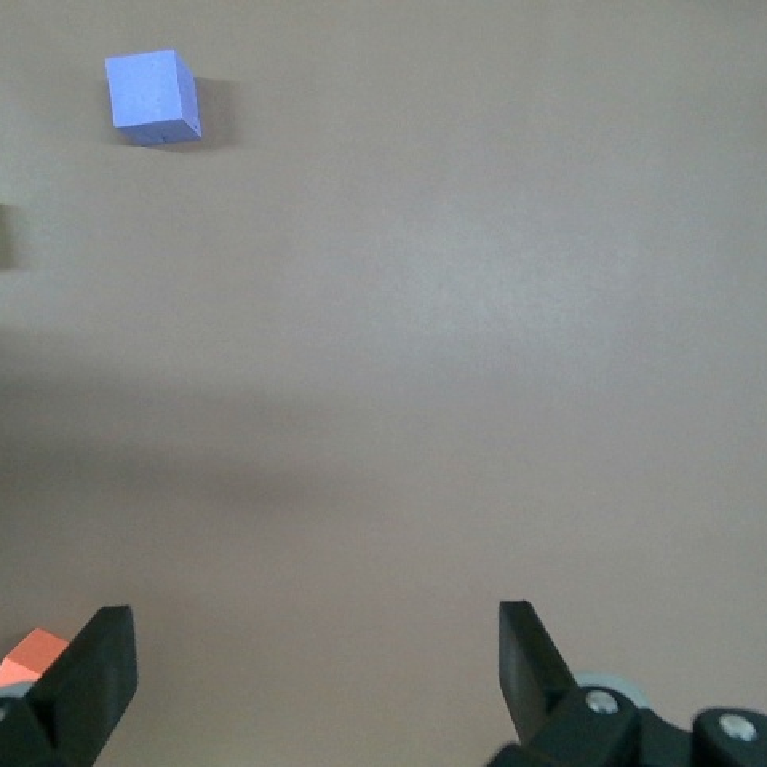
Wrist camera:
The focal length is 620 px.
Compute the depth of the orange cube at column 32, row 655 in camera coordinates. Use inches.
Answer:
The estimated depth of the orange cube at column 32, row 655 from the camera is 24.1 inches.
Across, is the purple cube at column 151, row 93 bigger than 8 inches? (Y/N)
Answer:
N
What's the camera's distance to the purple cube at column 151, row 93 in inches?
Answer:
The depth at the purple cube at column 151, row 93 is 21.4 inches.
